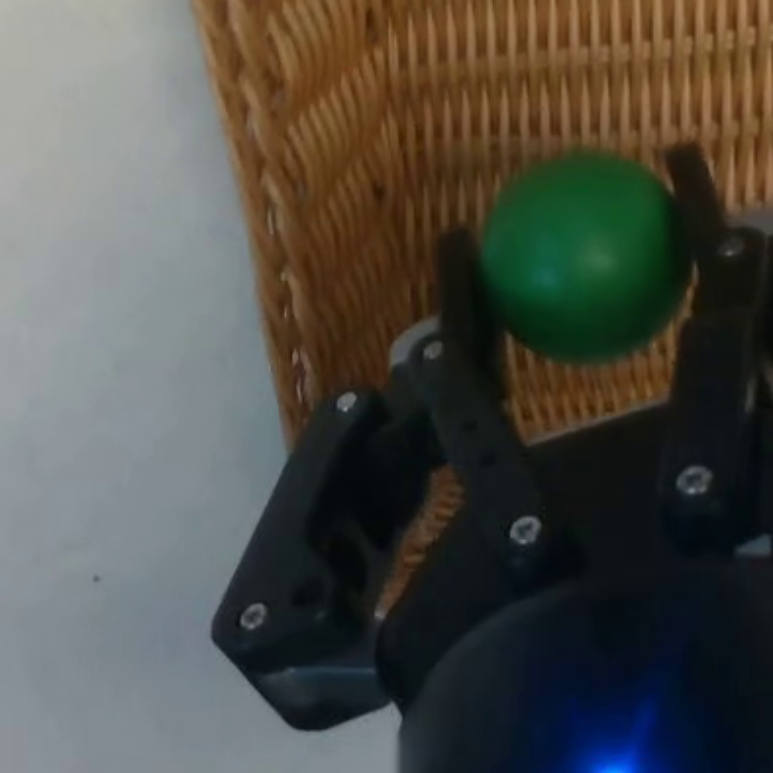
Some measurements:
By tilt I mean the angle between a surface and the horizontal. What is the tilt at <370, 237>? 65°
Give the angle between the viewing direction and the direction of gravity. 33°
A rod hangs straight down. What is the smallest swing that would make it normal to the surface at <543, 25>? 3°
